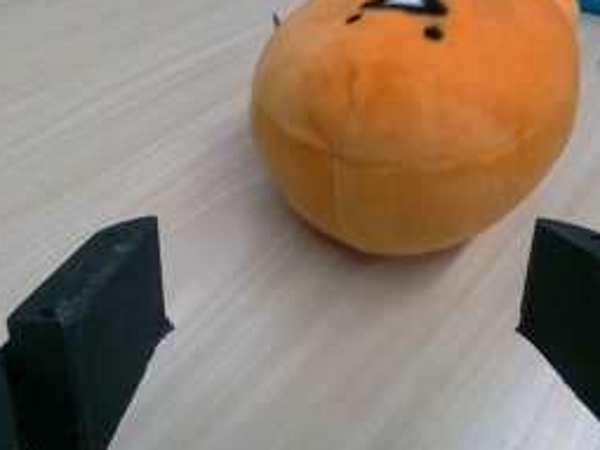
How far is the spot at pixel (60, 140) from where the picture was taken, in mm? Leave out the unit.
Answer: 264
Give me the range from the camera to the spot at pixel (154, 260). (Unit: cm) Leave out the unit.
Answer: 9.3
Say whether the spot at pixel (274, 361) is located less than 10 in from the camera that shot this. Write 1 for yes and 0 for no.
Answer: 1
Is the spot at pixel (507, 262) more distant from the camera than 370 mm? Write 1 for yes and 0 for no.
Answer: 0
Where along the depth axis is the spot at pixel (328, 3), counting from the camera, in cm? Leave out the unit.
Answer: 17.5
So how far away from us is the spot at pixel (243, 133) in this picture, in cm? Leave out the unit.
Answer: 27.5
